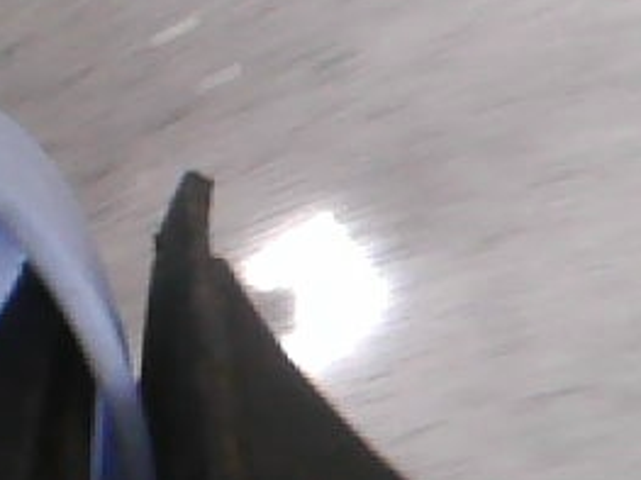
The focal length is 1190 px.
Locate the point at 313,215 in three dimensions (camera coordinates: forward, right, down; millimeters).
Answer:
(259, -2, -5)

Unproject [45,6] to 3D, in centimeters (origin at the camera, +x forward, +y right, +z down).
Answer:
(24.6, -5.8, -4.9)

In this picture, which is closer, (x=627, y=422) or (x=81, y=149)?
(x=81, y=149)

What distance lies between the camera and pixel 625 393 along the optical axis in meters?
0.273

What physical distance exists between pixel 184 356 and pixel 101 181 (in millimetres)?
159

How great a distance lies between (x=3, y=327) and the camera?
9.8 centimetres

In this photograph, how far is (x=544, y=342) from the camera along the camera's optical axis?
0.270m

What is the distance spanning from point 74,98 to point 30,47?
1.4cm

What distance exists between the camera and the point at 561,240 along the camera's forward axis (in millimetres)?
269

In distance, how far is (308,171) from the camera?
25.8cm

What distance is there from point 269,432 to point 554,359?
19.4 cm

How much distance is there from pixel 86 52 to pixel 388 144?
0.222 ft

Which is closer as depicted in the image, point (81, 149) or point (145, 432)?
point (145, 432)

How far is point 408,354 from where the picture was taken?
0.867ft

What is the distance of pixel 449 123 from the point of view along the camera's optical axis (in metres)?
0.263

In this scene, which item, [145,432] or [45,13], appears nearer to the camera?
[145,432]

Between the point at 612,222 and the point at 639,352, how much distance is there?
2.7cm

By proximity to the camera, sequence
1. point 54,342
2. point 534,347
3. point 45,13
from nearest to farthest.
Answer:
point 54,342
point 45,13
point 534,347

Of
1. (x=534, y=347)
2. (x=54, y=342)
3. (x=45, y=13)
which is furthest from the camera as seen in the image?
(x=534, y=347)

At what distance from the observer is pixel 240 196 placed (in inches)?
10.08

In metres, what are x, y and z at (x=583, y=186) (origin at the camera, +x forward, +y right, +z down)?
(0.269, 0.056, -0.012)

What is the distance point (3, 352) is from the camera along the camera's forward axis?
0.306ft

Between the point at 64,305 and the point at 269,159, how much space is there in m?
0.165
